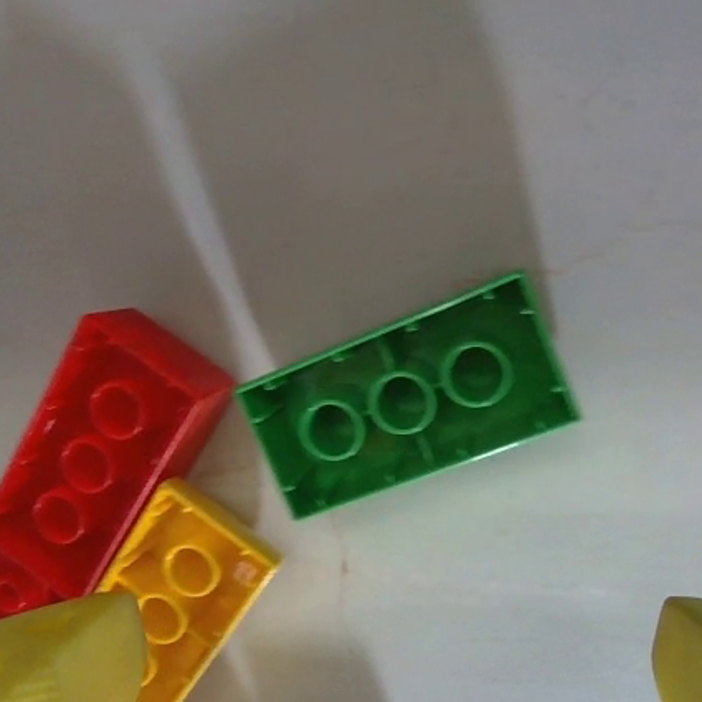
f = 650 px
If this picture were projected onto a screen, which side would the green lego at (458, 382) be on for the audience in front: right or left?
Answer:
Right
Using clock directions with 12 straight ahead, is the yellow brick at (194, 569) nearer 9 o'clock or 3 o'clock for someone behind the camera facing the same way?
Answer:
9 o'clock
If the photo is flipped horizontally, on which side of the yellow brick at (194, 569) would the green lego at (458, 382) appear: right or left?
Answer:
Left
